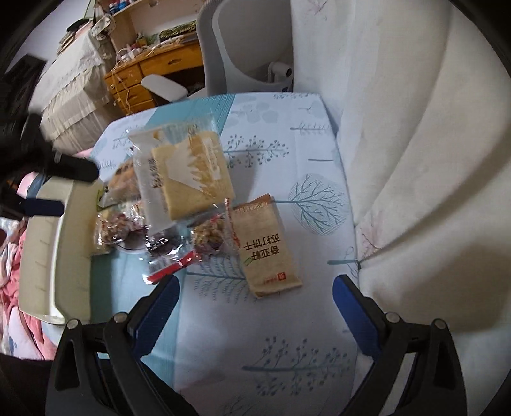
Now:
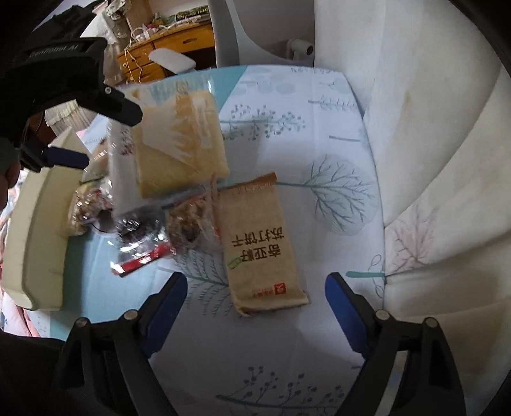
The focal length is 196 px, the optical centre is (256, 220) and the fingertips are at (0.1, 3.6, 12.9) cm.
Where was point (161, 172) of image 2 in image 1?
[185, 200]
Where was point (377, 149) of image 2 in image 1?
[346, 167]
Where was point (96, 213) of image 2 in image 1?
[125, 234]
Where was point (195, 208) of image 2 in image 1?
[216, 225]
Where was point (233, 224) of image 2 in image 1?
[243, 234]
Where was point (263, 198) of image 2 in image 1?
[262, 213]
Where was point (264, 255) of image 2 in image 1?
[268, 254]
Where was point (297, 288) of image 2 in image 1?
[293, 275]
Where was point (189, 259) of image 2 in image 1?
[212, 263]
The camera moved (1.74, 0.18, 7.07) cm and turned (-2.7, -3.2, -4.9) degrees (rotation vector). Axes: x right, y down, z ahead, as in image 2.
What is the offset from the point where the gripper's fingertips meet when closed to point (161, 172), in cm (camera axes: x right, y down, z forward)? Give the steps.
In image 1: (185, 200)
Lens distortion: too large to triangulate
Depth ≈ 16.5 cm
Right of the camera ≈ -8.9 cm
Down from the camera ≈ -4.5 cm
Offset = (right, down, depth) − fingertips = (-8.9, -4.5, 16.5) − (0.1, 3.6, 12.9) = (-9.0, -8.1, 3.6) cm
Between the fingers? no
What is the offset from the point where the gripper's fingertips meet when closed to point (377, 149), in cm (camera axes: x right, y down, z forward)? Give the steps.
In image 1: (346, 167)
Lens distortion: too large to triangulate
Depth ≈ 19.1 cm
Right of the camera ≈ 14.6 cm
Down from the camera ≈ -8.5 cm
Offset = (right, down, depth) − fingertips = (14.6, -8.5, 19.1) − (0.1, 3.6, 12.9) = (14.5, -12.1, 6.2) cm
Between the fingers? no
